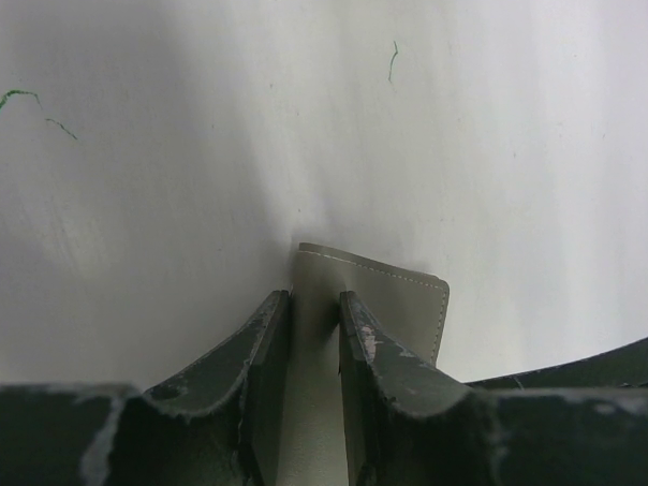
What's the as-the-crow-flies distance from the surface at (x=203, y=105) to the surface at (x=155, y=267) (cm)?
4.7cm

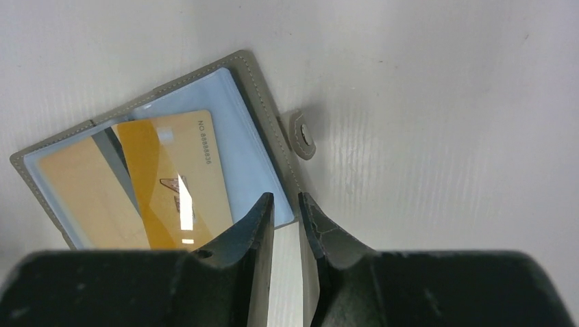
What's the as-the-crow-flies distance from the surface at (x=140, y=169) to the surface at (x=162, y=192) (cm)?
1.8cm

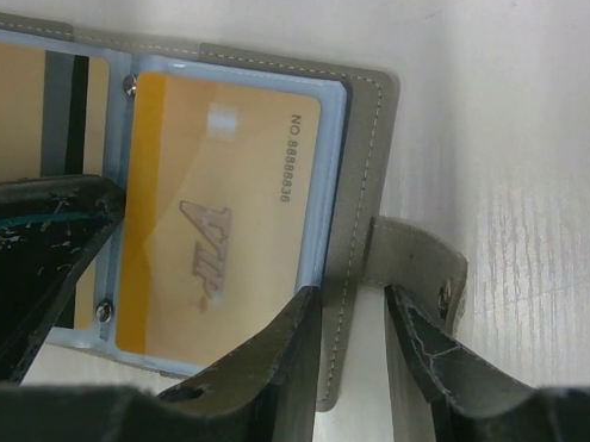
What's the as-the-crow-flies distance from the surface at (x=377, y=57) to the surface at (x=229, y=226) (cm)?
6.5cm

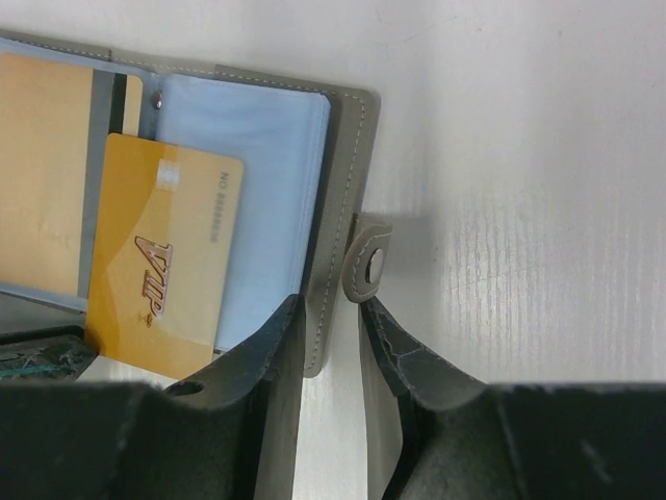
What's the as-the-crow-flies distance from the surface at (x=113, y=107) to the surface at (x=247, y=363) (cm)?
11.9cm

